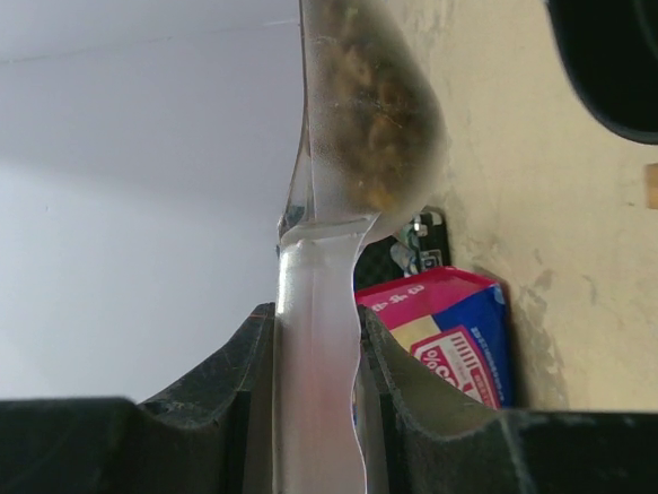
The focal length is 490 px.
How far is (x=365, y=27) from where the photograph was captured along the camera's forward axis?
13.0cm

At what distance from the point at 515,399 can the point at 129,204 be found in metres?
0.801

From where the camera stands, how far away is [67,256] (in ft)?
3.201

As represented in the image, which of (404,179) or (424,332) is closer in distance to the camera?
(404,179)

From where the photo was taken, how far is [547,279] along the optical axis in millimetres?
356

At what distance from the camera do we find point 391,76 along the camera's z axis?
131mm

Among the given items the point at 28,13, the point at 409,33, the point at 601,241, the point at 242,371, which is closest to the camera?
the point at 242,371

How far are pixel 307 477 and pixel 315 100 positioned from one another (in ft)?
0.297

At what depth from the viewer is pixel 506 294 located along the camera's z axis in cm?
44.3

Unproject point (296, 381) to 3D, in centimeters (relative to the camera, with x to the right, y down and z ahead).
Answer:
(-0.8, 3.2, 11.5)

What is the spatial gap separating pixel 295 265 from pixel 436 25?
49.8 cm

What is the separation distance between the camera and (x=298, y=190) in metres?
0.128

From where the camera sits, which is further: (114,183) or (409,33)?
(114,183)

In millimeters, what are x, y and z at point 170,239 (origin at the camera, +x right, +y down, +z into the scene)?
(-316, -16, 975)

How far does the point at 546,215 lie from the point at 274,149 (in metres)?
0.686

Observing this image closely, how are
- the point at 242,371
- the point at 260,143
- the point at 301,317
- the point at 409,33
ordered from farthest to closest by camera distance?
the point at 260,143
the point at 409,33
the point at 301,317
the point at 242,371

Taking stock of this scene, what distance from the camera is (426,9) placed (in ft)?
1.868

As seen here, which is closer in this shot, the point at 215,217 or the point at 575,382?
the point at 575,382

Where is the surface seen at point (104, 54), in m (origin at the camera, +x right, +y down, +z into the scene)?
(-0.431, -0.368, 0.932)

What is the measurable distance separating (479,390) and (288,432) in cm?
32.9

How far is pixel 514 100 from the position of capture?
1.221 feet

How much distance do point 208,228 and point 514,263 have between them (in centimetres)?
68.5

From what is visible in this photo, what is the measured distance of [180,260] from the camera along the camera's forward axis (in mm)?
980
